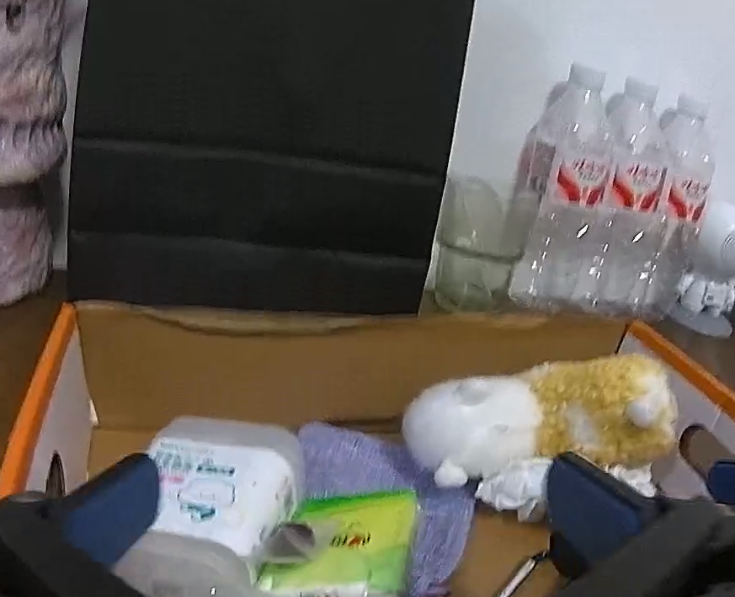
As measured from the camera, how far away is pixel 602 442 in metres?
0.27

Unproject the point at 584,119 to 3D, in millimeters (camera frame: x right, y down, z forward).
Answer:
(189, -155, 510)

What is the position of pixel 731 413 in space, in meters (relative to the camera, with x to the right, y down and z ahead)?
(0.193, 0.060, 0.290)

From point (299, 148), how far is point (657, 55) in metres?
0.38

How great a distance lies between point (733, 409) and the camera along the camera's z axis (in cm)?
28.8

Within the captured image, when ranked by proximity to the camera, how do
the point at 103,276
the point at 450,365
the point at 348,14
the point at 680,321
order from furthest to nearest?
the point at 680,321 > the point at 103,276 > the point at 348,14 > the point at 450,365

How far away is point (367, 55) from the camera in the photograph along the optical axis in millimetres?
386

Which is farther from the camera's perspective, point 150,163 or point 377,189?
point 377,189

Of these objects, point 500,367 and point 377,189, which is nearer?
point 500,367

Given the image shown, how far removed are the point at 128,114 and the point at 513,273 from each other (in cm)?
34.4

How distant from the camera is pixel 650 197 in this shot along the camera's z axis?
0.53 metres

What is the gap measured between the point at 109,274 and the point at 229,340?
0.501ft

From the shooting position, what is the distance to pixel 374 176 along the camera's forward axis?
1.366ft

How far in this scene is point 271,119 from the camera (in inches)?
15.51

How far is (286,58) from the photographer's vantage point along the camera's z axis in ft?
1.25

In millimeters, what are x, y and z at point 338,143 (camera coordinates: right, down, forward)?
(-19, -102, 406)

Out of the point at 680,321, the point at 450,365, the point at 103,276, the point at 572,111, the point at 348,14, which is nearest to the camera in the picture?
the point at 450,365

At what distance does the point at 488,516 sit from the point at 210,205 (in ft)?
0.86

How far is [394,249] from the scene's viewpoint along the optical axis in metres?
0.44

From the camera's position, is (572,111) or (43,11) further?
(572,111)

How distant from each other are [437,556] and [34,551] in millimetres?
210

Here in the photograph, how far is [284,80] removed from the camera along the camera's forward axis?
38.6cm

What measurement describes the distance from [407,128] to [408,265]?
9.7 cm
